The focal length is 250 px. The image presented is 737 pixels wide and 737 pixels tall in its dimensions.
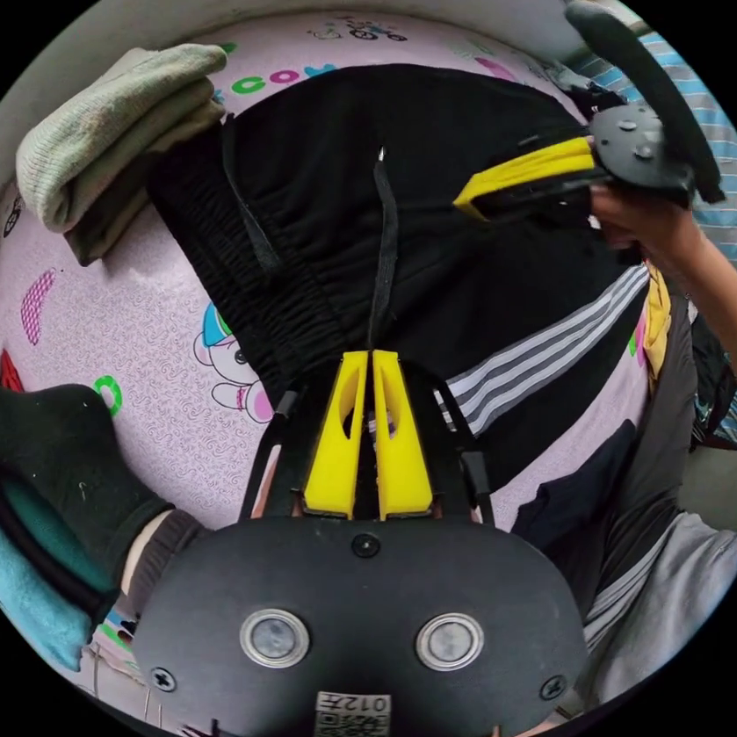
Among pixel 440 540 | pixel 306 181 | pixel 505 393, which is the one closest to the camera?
pixel 440 540

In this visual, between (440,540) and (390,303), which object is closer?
(440,540)

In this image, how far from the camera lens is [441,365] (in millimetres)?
212

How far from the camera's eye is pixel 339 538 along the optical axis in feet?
0.16

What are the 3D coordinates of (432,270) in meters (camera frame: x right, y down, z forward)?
(0.057, -0.085, 0.204)

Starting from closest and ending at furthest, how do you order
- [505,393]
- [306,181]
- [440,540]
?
[440,540]
[306,181]
[505,393]

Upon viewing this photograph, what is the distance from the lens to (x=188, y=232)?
15.1cm

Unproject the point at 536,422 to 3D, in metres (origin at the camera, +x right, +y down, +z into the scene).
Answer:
(0.208, 0.068, 0.263)

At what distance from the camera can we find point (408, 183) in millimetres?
201

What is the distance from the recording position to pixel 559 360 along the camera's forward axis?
27.2 centimetres

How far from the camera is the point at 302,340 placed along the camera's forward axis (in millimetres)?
178

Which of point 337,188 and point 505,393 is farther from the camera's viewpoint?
point 505,393

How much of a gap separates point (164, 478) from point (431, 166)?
41.6 centimetres

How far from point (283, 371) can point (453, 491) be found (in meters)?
0.15

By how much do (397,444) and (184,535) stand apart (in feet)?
0.55

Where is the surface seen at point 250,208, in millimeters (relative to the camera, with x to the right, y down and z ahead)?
(-93, -127, 158)

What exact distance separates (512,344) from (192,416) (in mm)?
324

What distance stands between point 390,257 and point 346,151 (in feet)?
0.39

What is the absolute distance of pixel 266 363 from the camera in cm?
18.0

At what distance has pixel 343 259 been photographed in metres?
0.19

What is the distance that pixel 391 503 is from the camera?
64 millimetres

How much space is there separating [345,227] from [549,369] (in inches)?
11.37
